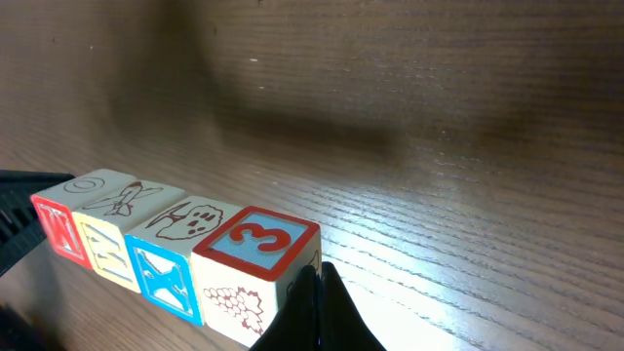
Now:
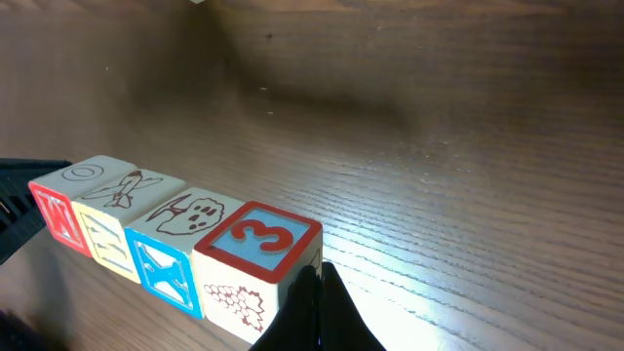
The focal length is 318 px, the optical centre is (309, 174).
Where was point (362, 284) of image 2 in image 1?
[366, 284]
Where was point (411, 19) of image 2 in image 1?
out of view
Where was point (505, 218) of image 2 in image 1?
[541, 206]
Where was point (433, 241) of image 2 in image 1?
[450, 234]
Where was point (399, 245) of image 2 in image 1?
[409, 238]
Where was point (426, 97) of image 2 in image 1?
[442, 59]
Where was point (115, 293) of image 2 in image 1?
[105, 289]
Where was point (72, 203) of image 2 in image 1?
moved
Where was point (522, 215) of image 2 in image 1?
[563, 203]
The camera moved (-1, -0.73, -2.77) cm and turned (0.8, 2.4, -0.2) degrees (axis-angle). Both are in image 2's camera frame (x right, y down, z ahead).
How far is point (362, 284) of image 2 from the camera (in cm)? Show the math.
Match in image 1: (366, 284)
Lens distortion: small
Without the rotation = (366, 284) rotated by (-0.8, -2.4, 0.2) degrees = (352, 288)
Shift in x = 352 − 362 = -10 px
Pixels from centre = 352 − 309 = 43 px
Depth = (focal length × move right − pixels from centre × move ahead) / shift = (318 × (-1) − 43 × (-2.77)) / (-10) = (-318 − (-119.11)) / (-10) = -198.89 / (-10) = 19.9 cm
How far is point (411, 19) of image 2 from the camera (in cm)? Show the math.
Match in image 1: out of view, so can't triangulate
Estimated depth ≈ 17.6 cm
